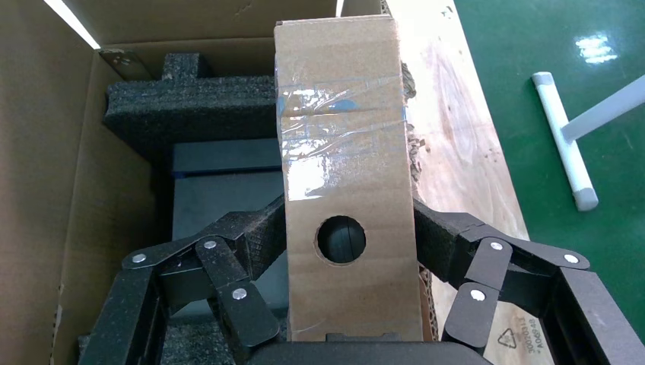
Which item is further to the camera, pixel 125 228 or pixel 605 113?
pixel 605 113

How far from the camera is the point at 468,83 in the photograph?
45.58 inches

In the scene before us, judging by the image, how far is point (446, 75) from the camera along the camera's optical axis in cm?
115.9

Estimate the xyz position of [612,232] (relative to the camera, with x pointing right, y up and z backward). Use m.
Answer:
(1.080, -0.173, -1.231)

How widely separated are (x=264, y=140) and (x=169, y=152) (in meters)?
0.131

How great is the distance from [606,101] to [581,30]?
574 millimetres

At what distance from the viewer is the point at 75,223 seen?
1.097ft

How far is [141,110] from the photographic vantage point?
0.363 meters

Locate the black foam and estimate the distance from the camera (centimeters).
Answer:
[190, 107], 36.0 centimeters

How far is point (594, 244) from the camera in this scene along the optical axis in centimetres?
121.4

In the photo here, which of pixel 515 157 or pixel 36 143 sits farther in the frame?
pixel 515 157

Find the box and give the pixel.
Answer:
[342, 176]

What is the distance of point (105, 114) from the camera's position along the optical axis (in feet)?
1.258

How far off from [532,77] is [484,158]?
538 mm

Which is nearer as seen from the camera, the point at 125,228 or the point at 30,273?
the point at 30,273

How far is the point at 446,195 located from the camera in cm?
106.3

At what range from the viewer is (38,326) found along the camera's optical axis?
0.939 ft

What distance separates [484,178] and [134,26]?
1042 millimetres

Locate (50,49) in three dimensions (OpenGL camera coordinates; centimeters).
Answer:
(-25.8, 12.9, -31.0)
